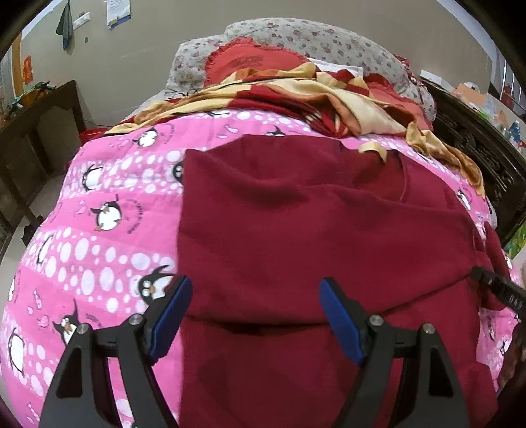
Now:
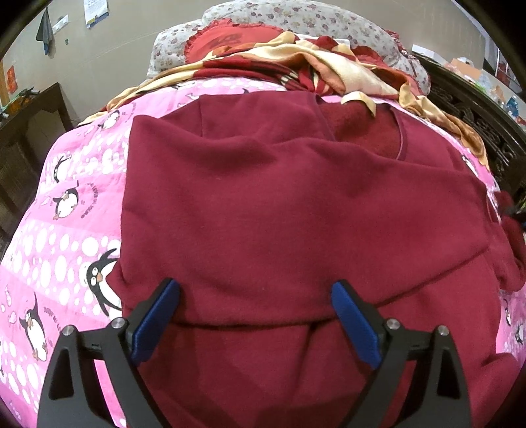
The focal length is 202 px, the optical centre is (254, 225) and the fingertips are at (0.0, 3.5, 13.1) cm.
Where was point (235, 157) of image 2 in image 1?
[275, 196]
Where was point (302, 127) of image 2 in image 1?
[328, 173]
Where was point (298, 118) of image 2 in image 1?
[325, 165]
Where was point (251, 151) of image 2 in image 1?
[288, 192]
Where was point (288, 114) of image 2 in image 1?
[317, 160]
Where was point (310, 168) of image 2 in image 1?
[332, 208]
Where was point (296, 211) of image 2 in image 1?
[320, 241]
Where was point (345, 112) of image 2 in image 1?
[362, 161]
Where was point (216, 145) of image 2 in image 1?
[261, 184]
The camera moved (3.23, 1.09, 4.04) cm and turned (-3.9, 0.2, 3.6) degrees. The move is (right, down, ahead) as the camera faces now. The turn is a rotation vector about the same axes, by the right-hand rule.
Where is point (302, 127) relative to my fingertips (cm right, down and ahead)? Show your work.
In image 1: (328, 173)
Lens distortion: too large to triangulate
Depth by eye ≈ 14.9 cm
Right of the camera ≈ 4.0 cm
Down from the camera ≈ -8.0 cm
Offset = (right, down, depth) - fingertips = (4.0, -8.0, 14.9) - (0.0, 3.5, 13.1) = (4.0, -11.5, 1.8) cm
Is that point where the fingertips would close? no
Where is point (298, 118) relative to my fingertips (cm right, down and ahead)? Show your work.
In image 1: (325, 165)
Lens distortion: too large to triangulate
Depth by eye ≈ 15.2 cm
Right of the camera ≈ 3.8 cm
Down from the camera ≈ -9.1 cm
Offset = (right, down, depth) - fingertips = (3.8, -9.1, 15.2) - (0.0, 3.5, 13.1) = (3.8, -12.6, 2.1) cm
Is that point where the fingertips would close? no
